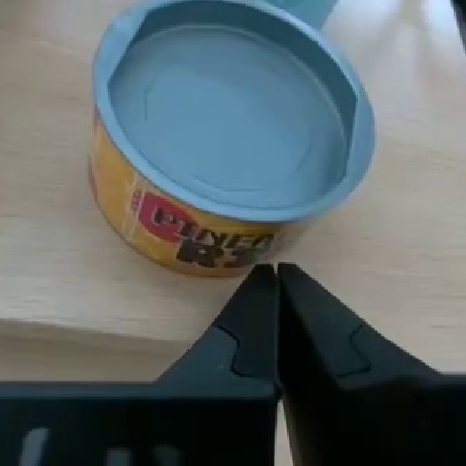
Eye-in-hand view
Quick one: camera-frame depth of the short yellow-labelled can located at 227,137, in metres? 0.108 metres
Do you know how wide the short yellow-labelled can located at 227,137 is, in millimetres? 70 millimetres
